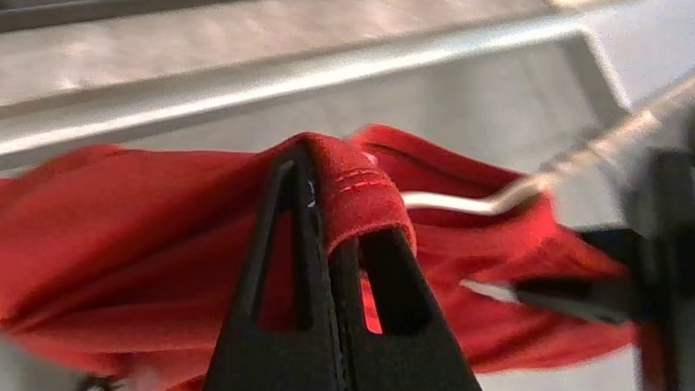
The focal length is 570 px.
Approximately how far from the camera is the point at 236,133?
1.093 meters

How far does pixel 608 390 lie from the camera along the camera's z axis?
1.483 metres

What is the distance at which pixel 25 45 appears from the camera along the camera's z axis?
667mm

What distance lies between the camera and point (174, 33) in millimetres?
782

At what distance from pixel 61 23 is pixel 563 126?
4.432ft

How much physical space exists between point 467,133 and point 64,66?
992mm

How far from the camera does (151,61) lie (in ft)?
2.484

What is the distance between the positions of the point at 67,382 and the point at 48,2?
1.818ft

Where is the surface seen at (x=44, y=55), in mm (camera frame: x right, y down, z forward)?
(-385, -178, 681)

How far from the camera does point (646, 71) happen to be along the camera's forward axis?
63.28 inches

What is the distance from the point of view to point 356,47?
970 millimetres

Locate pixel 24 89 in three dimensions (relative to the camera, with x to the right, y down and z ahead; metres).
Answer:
(-0.404, -0.133, 0.667)

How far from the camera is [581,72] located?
176.5 centimetres

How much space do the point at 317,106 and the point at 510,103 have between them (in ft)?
1.970

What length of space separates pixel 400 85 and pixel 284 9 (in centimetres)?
53.5

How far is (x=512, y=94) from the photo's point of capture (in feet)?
5.199

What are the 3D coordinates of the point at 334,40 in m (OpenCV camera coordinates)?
(-0.024, -0.251, 0.931)
